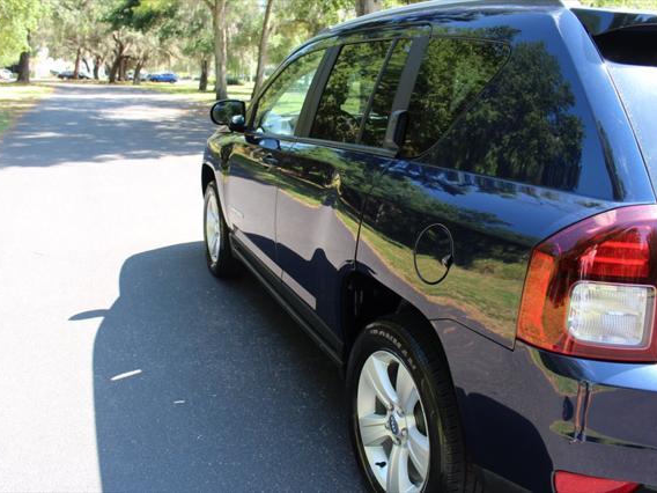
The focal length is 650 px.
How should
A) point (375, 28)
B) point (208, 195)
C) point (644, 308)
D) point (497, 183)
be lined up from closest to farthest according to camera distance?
point (644, 308)
point (497, 183)
point (375, 28)
point (208, 195)

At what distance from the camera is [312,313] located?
333 cm

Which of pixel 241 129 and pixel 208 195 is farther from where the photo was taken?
pixel 208 195

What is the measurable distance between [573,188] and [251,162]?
2.70 m

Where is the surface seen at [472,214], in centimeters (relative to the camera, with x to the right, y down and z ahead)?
(46, -10, 210)

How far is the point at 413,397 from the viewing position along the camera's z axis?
7.98ft

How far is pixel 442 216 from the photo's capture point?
2.21 m

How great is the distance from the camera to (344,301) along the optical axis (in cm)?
296

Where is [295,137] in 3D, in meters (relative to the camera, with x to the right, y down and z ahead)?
(-0.19, -0.63, 3.77)

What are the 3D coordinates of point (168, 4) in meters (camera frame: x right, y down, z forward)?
(-9.30, -14.06, 37.61)

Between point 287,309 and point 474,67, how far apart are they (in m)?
1.84

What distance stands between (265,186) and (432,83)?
159 cm

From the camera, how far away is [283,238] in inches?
144

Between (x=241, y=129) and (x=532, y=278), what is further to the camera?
(x=241, y=129)

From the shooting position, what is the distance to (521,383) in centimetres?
190

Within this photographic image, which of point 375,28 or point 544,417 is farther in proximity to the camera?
point 375,28

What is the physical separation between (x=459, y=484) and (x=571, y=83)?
135 centimetres

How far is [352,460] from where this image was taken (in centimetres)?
307

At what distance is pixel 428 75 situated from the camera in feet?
8.78

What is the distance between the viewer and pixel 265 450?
3097 mm

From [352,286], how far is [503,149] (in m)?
1.03

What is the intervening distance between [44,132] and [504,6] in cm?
1733

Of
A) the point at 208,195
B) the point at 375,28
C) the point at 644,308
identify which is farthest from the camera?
the point at 208,195
